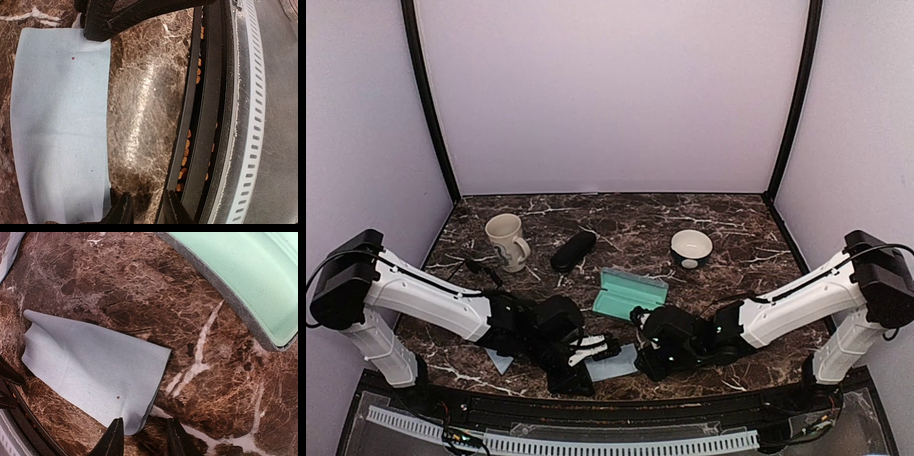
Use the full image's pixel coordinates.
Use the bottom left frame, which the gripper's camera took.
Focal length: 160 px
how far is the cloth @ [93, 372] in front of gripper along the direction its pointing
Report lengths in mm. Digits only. 29
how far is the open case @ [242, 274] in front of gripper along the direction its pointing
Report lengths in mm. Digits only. 40
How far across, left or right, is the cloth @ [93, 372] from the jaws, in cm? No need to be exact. left: 4
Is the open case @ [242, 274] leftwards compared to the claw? No
